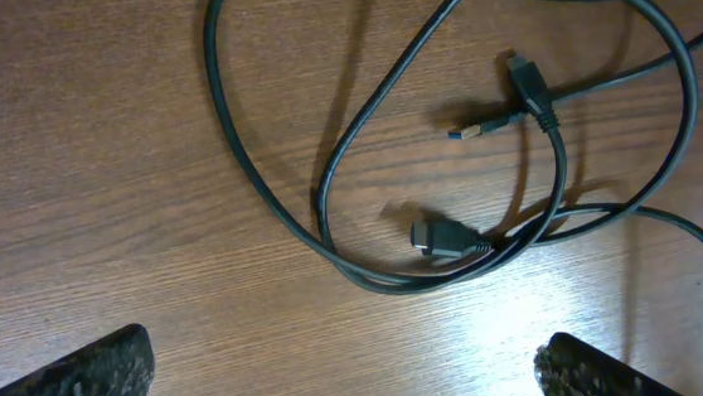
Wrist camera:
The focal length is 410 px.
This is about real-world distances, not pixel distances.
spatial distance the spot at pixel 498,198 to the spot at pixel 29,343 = 26.1 cm.
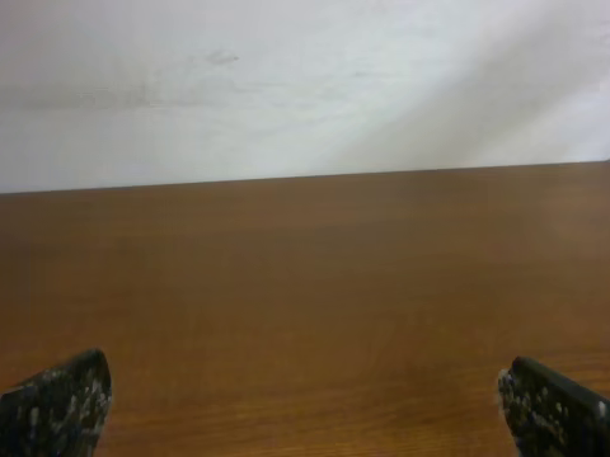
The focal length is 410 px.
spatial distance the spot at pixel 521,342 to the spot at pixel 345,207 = 27.1 cm.
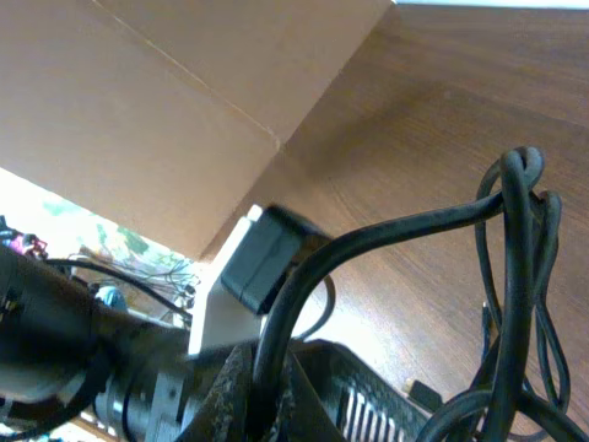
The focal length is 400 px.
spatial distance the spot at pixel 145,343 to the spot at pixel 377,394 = 11.8 cm.
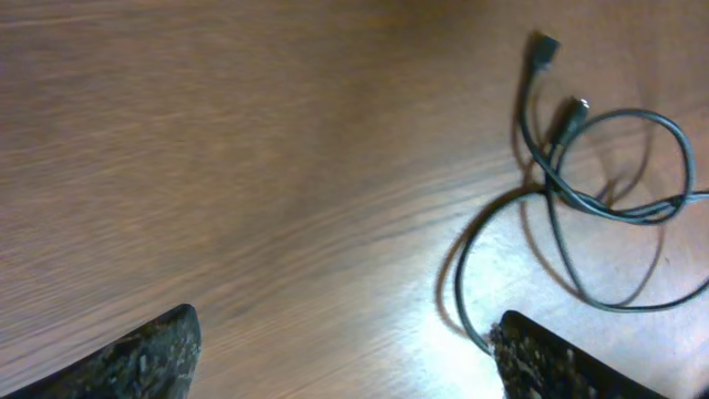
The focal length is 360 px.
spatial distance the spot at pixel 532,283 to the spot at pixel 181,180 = 27.1 cm.
